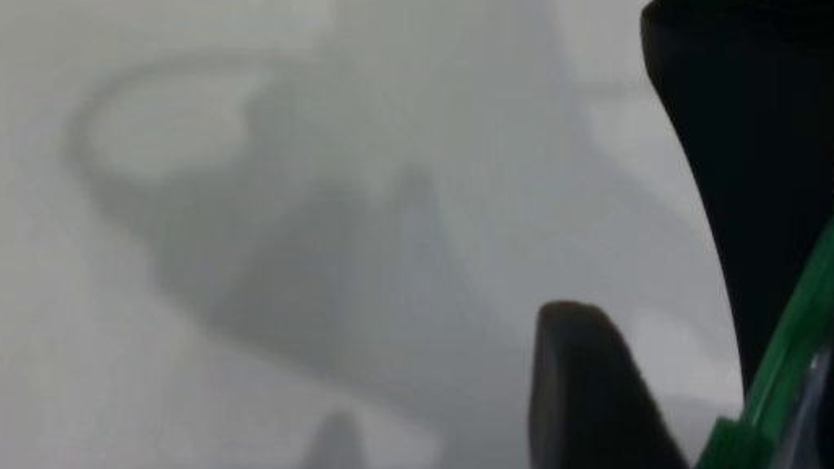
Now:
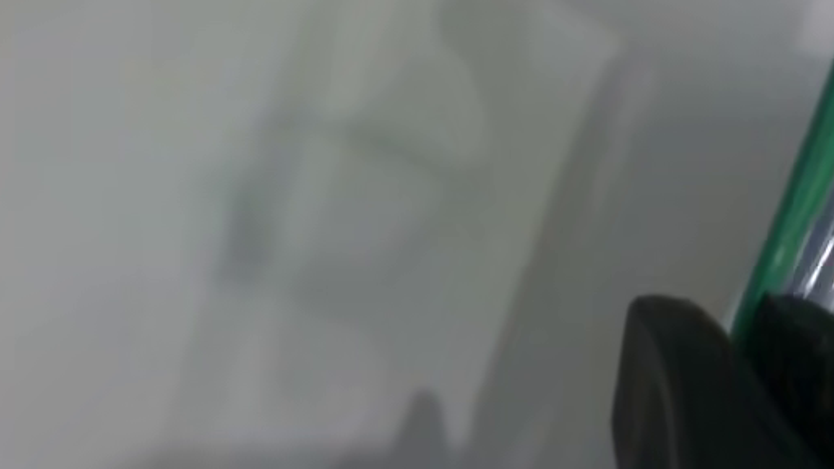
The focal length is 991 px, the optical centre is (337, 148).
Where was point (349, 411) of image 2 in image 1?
out of view
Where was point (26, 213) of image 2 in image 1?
out of view
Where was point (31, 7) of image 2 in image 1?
out of view
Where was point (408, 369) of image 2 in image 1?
out of view
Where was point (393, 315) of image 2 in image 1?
out of view
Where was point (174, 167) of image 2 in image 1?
out of view
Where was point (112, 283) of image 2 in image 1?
out of view
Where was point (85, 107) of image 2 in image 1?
out of view
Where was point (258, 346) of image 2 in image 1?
out of view
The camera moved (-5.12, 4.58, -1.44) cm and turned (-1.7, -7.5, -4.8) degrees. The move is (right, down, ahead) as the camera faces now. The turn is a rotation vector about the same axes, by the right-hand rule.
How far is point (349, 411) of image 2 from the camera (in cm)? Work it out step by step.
Match in image 1: out of view, so can't triangulate
Depth ~ 21.4 cm
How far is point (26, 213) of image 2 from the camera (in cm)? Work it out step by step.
Match in image 1: out of view, so can't triangulate
Depth ~ 22.5 cm
